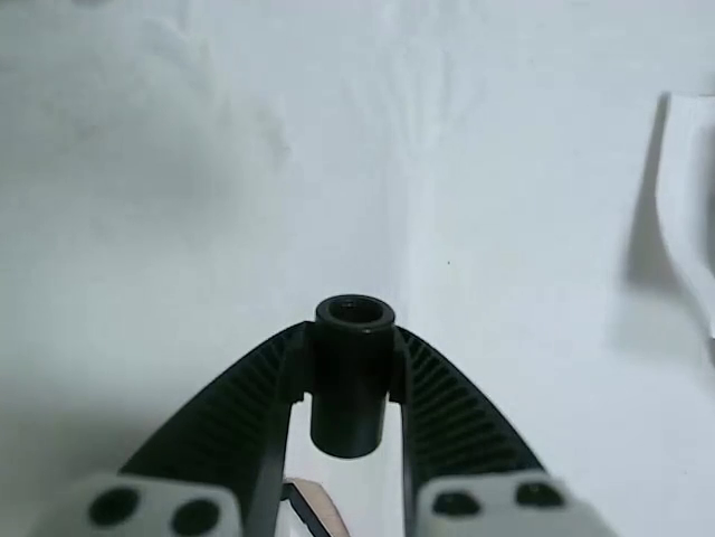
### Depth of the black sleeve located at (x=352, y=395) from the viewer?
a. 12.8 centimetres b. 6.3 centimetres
a

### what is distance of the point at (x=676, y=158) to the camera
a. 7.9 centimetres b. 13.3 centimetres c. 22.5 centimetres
c

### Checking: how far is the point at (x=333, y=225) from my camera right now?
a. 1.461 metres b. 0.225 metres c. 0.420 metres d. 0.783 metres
b

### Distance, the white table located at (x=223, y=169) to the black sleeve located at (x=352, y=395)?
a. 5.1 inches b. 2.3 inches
a

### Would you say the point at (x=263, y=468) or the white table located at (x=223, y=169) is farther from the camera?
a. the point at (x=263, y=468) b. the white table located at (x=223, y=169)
b

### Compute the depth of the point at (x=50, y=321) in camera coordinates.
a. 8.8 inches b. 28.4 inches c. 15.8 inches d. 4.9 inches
a

